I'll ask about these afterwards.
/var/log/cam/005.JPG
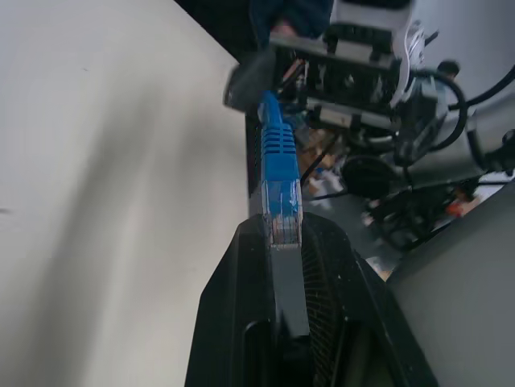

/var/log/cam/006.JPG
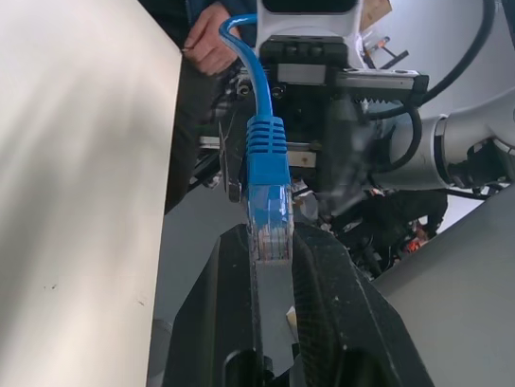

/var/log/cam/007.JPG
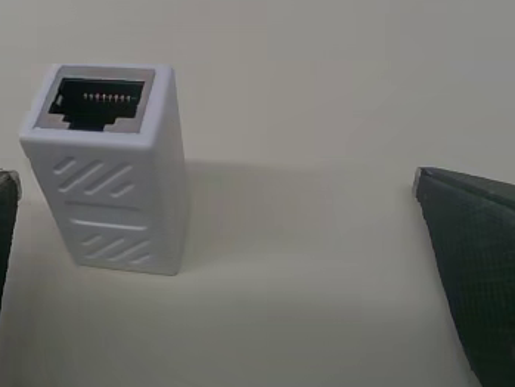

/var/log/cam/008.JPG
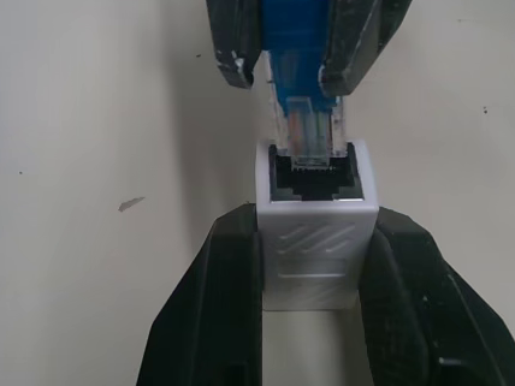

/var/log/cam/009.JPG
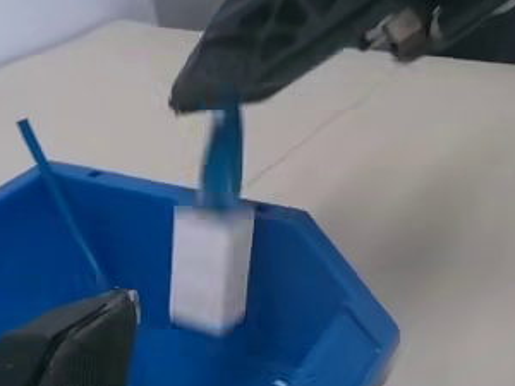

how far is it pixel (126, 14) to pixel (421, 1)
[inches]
Somewhere around 30.9in.
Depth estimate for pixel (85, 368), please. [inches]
Its depth is about 3.2in.
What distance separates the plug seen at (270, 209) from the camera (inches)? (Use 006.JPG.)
That's 3.7in.
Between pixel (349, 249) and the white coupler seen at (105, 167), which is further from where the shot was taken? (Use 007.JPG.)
The more distant is pixel (349, 249).
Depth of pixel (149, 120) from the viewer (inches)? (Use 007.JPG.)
Close to 3.4in.
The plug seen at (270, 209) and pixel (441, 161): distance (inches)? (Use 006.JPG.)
9.9in or so.
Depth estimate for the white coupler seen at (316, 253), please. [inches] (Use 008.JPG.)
3.5in.
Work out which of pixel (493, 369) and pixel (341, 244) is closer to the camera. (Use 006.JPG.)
Pixel (341, 244), I think.
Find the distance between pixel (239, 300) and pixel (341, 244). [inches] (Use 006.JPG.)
Best guess: 1.2in.
